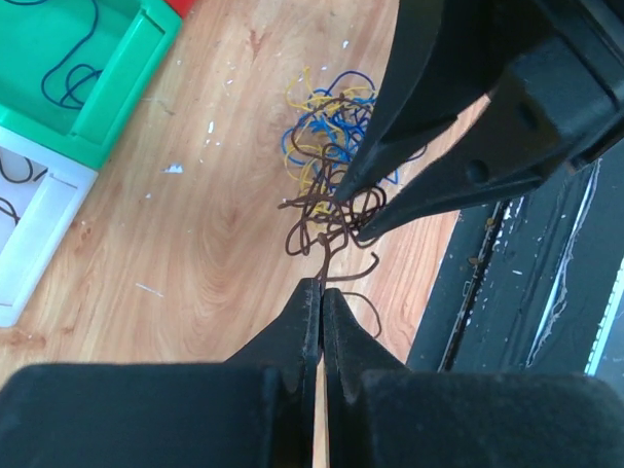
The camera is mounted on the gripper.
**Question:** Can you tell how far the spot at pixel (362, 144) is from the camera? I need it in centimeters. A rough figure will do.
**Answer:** 17

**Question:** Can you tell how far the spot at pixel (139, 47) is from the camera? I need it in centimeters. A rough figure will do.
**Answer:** 30

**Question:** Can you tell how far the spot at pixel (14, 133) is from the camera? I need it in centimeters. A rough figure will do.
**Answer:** 26

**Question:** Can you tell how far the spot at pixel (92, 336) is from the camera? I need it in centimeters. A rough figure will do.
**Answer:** 34

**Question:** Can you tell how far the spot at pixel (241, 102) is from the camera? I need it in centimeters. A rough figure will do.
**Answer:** 35

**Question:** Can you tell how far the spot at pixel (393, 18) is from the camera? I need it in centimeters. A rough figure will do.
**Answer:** 36

